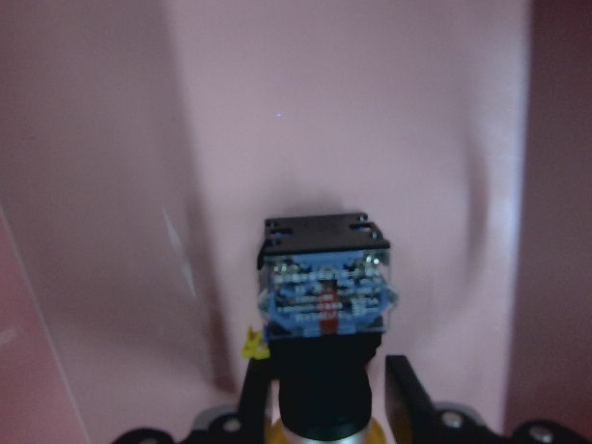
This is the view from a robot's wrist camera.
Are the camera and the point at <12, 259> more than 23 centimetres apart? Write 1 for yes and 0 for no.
0

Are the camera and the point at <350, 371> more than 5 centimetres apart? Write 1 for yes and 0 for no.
1

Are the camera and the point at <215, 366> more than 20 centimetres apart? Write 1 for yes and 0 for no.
0

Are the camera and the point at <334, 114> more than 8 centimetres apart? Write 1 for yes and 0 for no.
1

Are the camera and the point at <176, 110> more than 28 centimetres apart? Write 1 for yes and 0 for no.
0

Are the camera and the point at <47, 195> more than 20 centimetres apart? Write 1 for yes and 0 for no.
0

